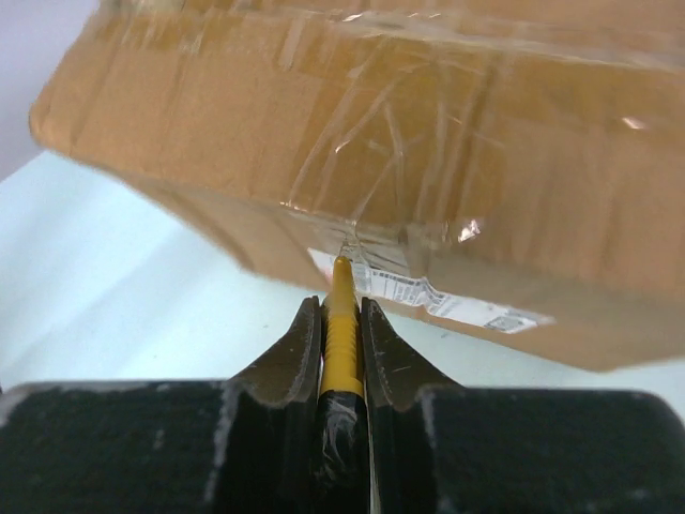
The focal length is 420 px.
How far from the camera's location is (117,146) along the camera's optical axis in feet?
0.544

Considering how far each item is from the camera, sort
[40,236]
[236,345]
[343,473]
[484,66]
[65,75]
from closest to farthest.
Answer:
[343,473] < [484,66] < [65,75] < [236,345] < [40,236]

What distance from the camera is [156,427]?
3.3cm

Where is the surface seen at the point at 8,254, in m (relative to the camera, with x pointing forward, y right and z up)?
(0.415, -0.341, 0.006)

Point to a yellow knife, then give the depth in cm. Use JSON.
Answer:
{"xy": [343, 322], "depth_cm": 11.7}

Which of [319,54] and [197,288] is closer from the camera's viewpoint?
[319,54]

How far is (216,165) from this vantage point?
0.519 ft

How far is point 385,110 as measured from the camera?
15.4cm

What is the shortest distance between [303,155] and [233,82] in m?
0.044

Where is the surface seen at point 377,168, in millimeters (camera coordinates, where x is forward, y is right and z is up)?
(150, 11, 33)

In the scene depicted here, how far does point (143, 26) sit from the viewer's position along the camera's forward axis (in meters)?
0.179

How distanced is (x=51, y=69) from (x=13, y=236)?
0.188 meters

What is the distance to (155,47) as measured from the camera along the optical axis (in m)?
0.175

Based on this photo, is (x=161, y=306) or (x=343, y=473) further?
(x=161, y=306)

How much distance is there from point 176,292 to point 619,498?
384 millimetres

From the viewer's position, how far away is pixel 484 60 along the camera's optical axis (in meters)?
0.153

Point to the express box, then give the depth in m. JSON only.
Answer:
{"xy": [428, 139], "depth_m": 0.150}

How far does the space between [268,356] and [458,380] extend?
251 millimetres

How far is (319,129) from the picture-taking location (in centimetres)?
15.6
